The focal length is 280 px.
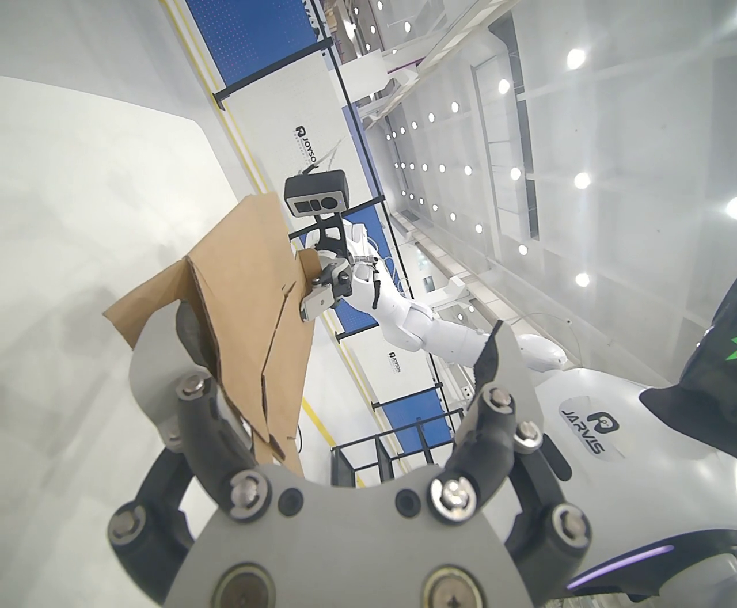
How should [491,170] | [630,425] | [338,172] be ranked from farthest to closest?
[491,170] → [630,425] → [338,172]

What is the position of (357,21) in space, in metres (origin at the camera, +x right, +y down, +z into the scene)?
(0.083, -4.678, 4.199)

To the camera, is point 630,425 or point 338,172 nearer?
point 338,172

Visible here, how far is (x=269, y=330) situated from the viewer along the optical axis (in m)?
0.18

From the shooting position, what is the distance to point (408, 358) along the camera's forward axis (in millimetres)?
3818

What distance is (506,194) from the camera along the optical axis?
4.62 m

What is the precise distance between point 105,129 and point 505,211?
5.62 metres

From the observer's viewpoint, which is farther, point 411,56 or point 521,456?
point 411,56

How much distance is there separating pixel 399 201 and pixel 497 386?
6979 mm

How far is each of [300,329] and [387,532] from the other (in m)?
0.21

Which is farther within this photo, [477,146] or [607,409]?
[477,146]

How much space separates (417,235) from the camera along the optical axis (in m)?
6.28

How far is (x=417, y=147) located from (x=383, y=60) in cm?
233.4

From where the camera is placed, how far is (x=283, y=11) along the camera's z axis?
2169 mm

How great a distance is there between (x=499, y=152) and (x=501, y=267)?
6.823 feet

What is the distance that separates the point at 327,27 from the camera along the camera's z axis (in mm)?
2353

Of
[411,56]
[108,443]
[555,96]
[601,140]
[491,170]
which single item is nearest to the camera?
[108,443]

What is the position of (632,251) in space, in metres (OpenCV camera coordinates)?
(3.273, -0.671, 3.012)

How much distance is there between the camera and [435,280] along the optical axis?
615.9 centimetres

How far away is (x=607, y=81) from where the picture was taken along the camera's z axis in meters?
2.51

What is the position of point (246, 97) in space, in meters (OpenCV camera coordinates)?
(-0.994, -1.989, 2.499)

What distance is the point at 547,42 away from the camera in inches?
112.89

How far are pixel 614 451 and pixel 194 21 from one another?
367.5cm
